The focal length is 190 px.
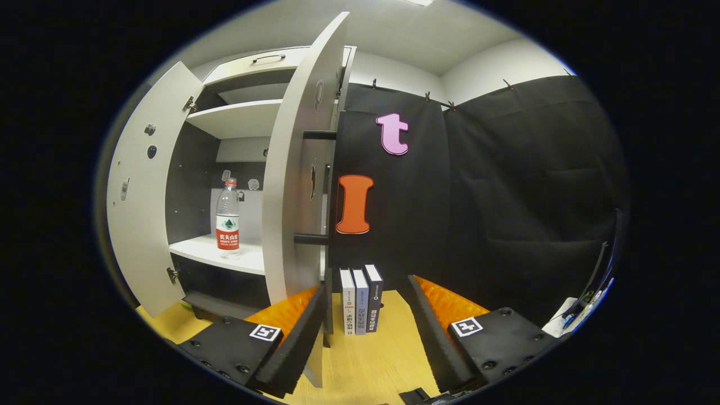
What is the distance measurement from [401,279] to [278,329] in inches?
35.38

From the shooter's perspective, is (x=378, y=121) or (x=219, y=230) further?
(x=378, y=121)

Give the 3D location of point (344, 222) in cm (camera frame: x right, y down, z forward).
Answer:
(-7.0, 7.5, 75.6)

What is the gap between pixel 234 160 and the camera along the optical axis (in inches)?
20.91

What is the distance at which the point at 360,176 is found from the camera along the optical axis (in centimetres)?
76.8

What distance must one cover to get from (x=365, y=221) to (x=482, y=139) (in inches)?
31.09

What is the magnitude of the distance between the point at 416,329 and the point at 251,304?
59.8cm

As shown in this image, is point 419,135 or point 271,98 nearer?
point 271,98

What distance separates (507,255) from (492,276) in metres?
0.146

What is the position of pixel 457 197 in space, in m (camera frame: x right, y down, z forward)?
(0.525, -0.060, 0.874)

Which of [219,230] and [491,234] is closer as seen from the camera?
[219,230]

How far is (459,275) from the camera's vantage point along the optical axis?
813mm

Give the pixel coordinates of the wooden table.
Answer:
[372,360]

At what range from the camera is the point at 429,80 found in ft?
4.342

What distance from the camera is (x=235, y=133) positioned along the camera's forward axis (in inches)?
18.70

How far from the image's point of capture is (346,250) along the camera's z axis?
2.542 ft

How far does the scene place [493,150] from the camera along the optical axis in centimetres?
67.3

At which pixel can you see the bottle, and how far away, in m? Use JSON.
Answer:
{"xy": [226, 219], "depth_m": 0.316}

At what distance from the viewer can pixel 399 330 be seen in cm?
50.7
